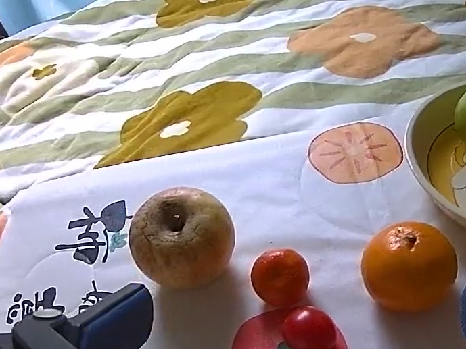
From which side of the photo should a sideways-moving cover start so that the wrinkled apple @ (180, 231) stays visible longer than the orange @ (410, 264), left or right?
right
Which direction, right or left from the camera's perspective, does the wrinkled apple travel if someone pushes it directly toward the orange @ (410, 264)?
right
